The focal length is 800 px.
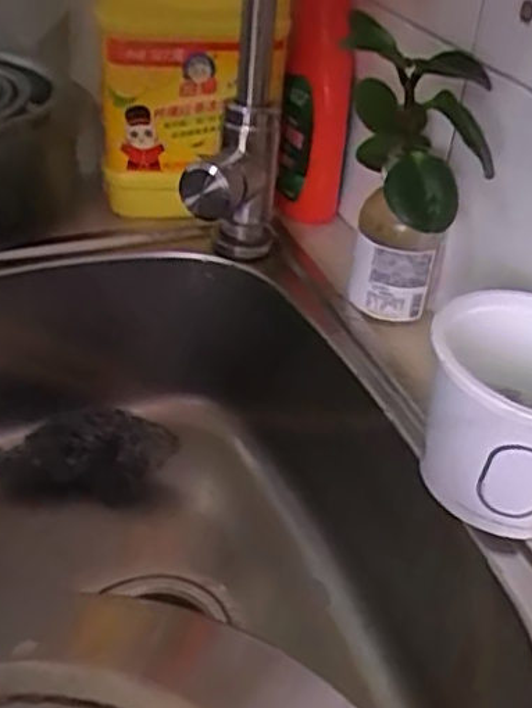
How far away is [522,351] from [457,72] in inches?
6.22

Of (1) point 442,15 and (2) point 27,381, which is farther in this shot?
(2) point 27,381

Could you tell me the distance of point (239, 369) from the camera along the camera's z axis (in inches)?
26.14

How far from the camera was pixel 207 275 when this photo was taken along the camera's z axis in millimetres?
631

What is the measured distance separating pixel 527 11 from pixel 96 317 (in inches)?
16.89

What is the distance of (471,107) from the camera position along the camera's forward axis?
0.46 metres

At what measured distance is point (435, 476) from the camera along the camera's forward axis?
1.354 ft

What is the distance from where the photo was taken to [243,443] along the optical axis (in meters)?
0.66

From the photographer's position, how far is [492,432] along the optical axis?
14.37 inches

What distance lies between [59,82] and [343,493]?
0.39m

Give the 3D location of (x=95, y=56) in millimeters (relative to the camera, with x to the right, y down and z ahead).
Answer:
(-166, -290, 786)

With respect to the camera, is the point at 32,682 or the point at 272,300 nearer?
the point at 32,682

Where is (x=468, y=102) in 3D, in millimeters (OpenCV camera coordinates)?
(117, -146, 458)

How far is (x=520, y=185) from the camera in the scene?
475mm

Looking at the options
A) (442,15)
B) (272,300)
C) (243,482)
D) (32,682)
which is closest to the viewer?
(32,682)

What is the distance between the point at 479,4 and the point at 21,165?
1.160 feet

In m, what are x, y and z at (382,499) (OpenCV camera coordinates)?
(0.079, 0.098, 0.540)

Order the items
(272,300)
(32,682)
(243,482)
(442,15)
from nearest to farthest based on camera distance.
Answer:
(32,682) < (442,15) < (272,300) < (243,482)

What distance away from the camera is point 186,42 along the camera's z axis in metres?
0.58

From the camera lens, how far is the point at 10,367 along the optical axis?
0.66m

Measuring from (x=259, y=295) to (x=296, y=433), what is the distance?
0.370ft

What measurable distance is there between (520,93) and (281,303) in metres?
0.22

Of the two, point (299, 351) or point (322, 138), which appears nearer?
point (299, 351)
